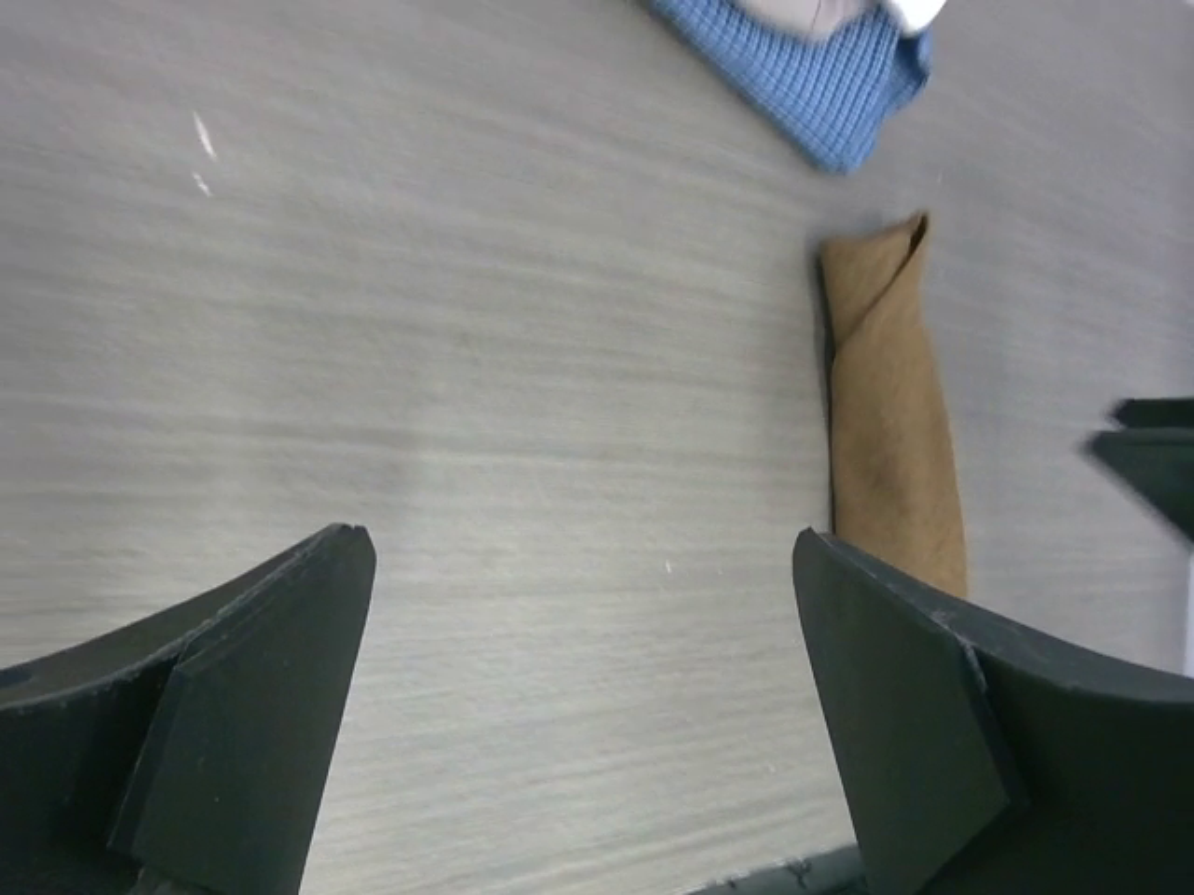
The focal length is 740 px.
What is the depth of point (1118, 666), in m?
0.078
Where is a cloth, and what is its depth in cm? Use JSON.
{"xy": [898, 504], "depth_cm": 41.2}
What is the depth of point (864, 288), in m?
0.410
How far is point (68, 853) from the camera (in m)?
0.065
